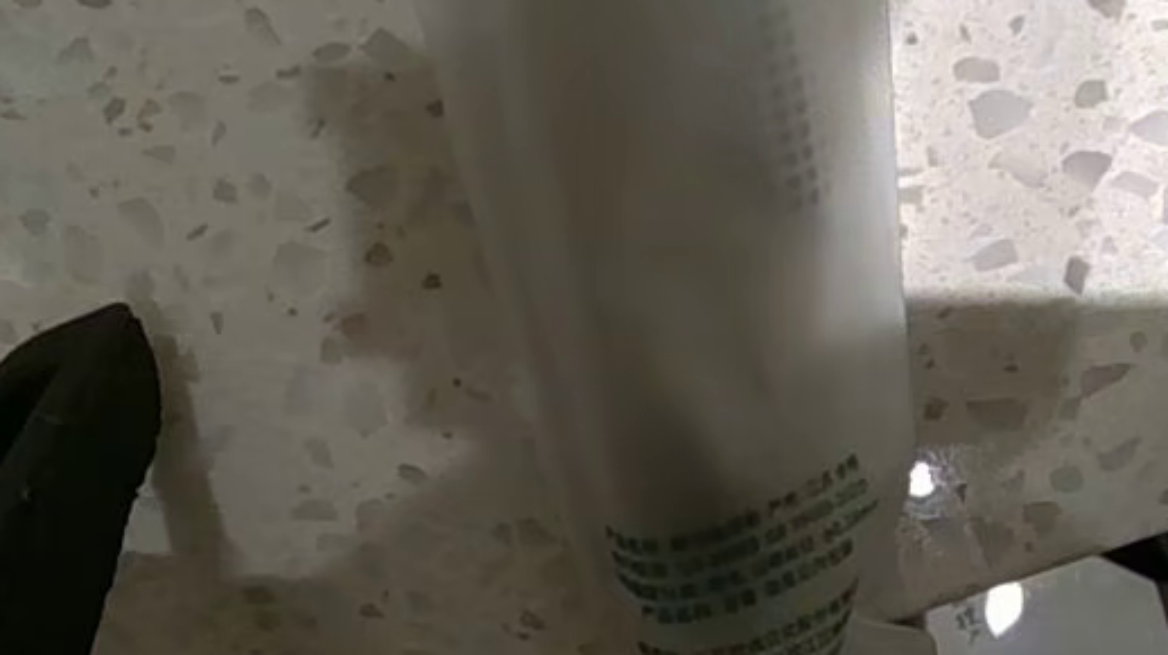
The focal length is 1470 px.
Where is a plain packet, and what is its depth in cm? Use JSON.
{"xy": [658, 179], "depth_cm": 10.7}
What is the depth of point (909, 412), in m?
0.129
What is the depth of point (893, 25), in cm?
11.9
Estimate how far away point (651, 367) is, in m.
0.112
